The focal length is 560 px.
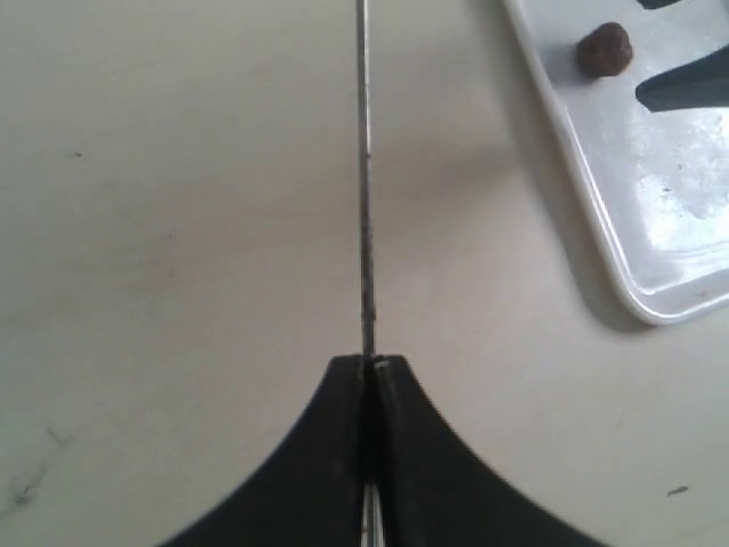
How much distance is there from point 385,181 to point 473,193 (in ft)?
0.152

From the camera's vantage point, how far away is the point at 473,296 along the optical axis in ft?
0.876

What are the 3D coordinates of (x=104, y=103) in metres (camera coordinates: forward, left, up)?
(0.235, 0.107, 0.060)

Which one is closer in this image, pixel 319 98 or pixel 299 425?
pixel 299 425

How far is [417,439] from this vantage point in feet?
0.271

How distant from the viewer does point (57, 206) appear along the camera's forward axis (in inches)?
8.68

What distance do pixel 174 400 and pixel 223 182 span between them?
91 mm

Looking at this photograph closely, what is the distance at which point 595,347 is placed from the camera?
0.926 ft

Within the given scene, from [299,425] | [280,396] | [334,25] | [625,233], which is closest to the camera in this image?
[299,425]

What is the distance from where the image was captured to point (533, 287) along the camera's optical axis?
27.9 cm

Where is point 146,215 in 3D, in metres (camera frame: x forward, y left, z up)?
(0.230, 0.088, 0.013)

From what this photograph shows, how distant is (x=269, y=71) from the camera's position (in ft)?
0.858

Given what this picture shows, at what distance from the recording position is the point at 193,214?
0.236 m

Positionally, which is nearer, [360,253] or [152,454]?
[152,454]

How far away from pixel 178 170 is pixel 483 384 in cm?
16.5

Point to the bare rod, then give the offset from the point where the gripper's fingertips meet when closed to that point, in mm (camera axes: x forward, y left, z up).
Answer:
(365, 171), offset (141, 0, 67)

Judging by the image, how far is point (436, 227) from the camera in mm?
269

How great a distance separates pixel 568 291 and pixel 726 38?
0.216 meters
